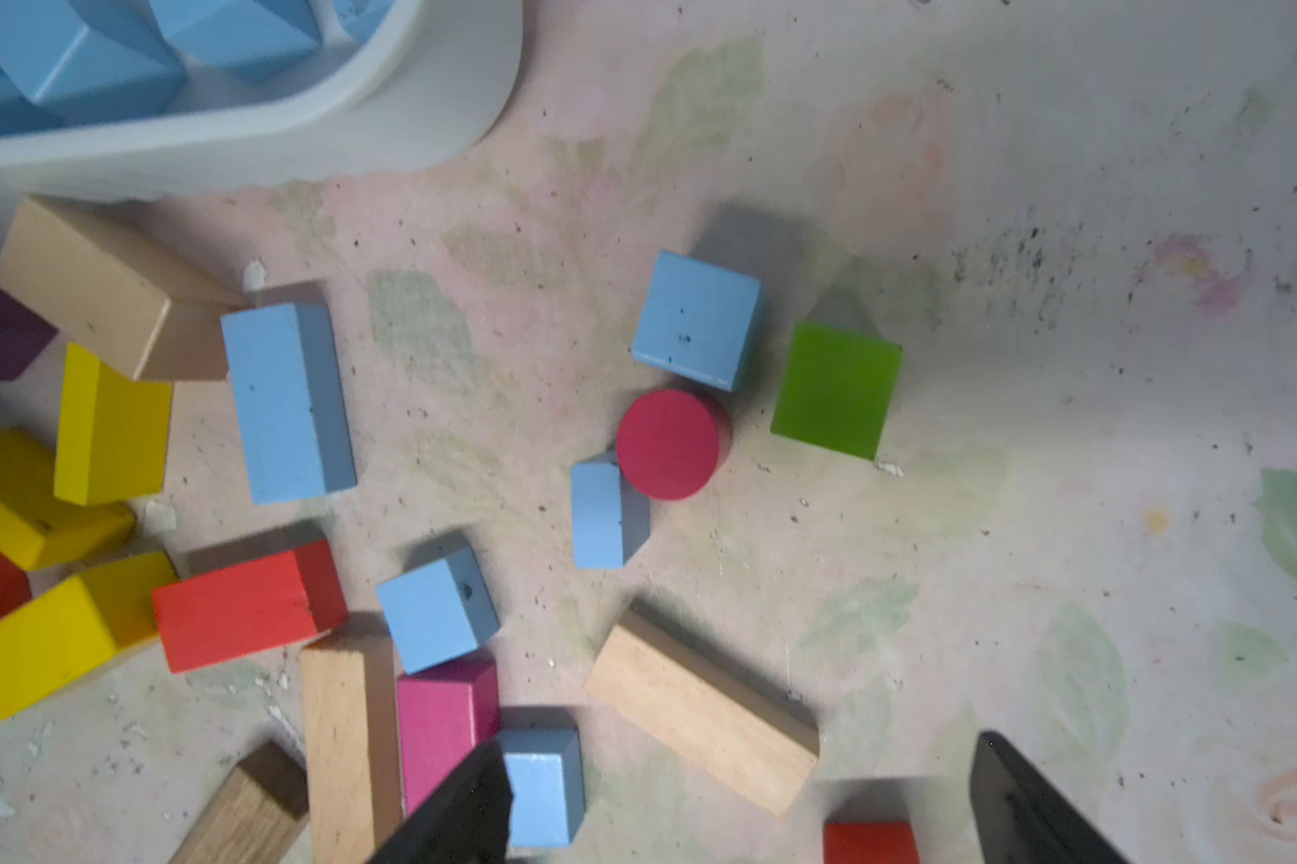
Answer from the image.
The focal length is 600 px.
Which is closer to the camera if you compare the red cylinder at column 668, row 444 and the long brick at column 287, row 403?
red cylinder
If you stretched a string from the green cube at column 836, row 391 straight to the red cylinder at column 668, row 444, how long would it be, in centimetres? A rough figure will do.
5
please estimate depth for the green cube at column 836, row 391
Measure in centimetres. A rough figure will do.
16
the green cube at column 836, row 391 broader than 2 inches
Nope.
